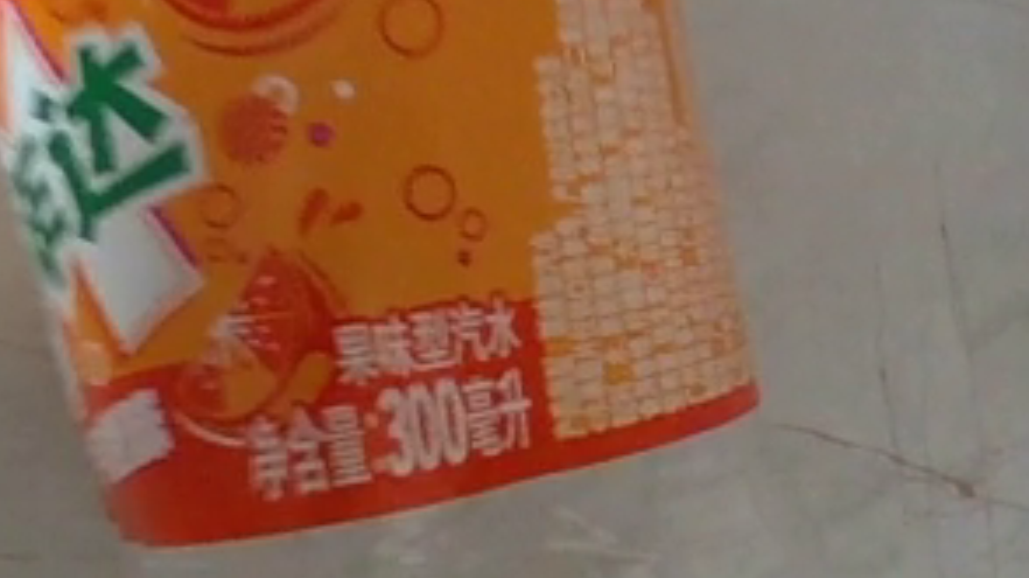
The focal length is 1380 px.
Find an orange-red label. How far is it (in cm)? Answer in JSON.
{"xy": [362, 173], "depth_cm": 8.6}
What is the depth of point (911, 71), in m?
0.145
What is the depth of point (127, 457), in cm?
9.5
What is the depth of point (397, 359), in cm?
8.7
